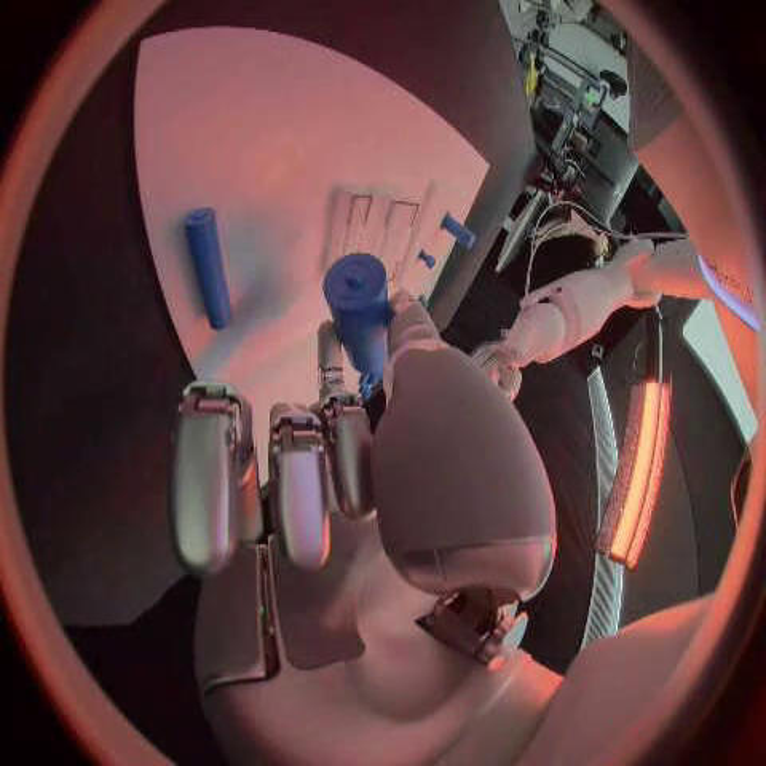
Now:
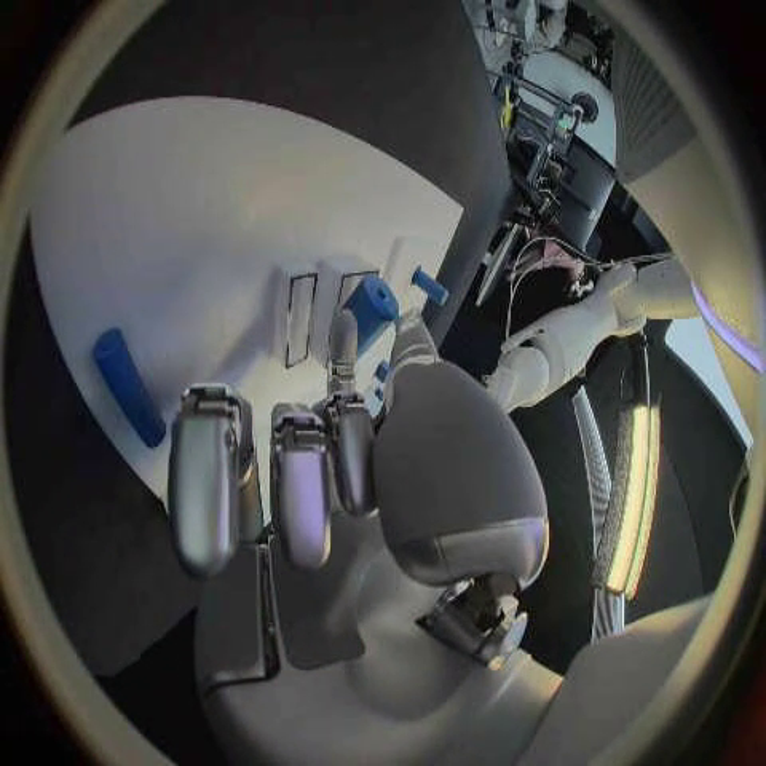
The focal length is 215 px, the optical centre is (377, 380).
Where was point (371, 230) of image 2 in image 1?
[411, 170]
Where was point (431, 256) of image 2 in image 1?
[460, 203]
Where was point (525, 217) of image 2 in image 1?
[548, 184]
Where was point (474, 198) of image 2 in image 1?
[500, 157]
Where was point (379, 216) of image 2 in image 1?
[418, 158]
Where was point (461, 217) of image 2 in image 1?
[488, 173]
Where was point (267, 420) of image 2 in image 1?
[312, 332]
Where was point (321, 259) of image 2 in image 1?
[372, 185]
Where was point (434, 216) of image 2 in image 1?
[464, 167]
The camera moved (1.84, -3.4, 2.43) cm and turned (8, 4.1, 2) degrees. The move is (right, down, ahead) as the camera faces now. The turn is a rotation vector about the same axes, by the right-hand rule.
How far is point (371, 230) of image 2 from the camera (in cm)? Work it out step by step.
In image 1: (411, 170)
Lens distortion: too large to triangulate
Depth ~ 14.9 cm
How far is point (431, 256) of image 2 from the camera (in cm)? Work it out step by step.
In image 1: (460, 203)
Lens distortion: too large to triangulate
Depth ~ 26.1 cm
